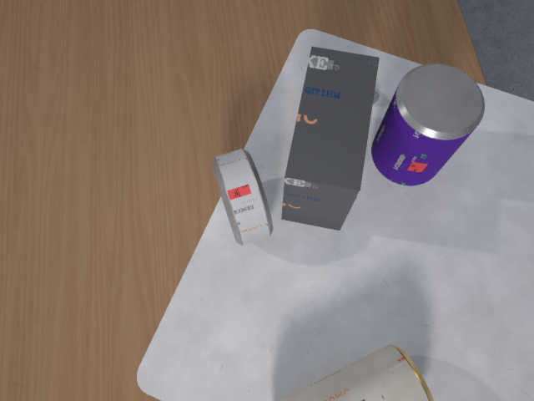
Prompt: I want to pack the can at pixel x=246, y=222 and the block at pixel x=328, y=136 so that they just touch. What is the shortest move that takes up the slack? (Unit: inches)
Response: 0.6

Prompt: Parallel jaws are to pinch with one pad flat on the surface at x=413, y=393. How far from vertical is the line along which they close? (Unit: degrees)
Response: 5

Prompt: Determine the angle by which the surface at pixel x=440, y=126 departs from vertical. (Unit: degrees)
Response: 90

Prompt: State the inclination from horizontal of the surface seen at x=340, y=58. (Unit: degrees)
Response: 0

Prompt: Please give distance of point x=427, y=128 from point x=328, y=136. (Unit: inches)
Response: 3.2

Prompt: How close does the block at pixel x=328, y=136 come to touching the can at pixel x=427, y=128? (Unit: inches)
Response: 0.7

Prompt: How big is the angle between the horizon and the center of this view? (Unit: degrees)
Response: 70

